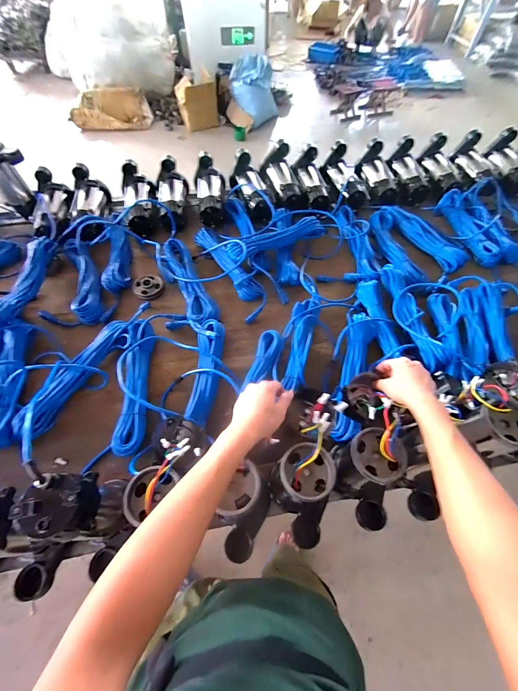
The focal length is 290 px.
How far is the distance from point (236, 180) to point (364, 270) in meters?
0.616

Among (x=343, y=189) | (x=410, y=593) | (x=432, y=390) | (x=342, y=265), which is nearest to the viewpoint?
(x=432, y=390)

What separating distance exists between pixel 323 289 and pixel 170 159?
2.424 feet

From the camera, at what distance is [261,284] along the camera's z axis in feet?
2.949

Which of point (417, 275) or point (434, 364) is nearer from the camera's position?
point (434, 364)

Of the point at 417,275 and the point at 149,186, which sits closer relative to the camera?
the point at 417,275

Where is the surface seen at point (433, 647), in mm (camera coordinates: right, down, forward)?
(698, 1205, 1176)

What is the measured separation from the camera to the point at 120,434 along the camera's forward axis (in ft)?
2.173

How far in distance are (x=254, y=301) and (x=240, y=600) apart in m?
0.720

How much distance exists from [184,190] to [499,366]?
1156 millimetres

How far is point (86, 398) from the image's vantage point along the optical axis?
2.638 ft

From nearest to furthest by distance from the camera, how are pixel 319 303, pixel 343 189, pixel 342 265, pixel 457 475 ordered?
pixel 457 475 < pixel 319 303 < pixel 342 265 < pixel 343 189

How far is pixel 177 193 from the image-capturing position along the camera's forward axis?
1.111 meters

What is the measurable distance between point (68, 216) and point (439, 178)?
1444 mm

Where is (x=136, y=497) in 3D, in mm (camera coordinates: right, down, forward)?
(-204, 253, 491)

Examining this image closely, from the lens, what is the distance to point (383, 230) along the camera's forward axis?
1.068m

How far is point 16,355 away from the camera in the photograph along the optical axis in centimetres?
77.8

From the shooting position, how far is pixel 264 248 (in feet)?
3.144

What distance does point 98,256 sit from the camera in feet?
3.240

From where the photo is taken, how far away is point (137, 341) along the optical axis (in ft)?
2.583

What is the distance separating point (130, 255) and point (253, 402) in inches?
31.66

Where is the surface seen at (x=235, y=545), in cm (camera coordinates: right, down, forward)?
(-4.4, 37.7, 55.6)

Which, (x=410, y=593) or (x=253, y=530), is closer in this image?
(x=253, y=530)
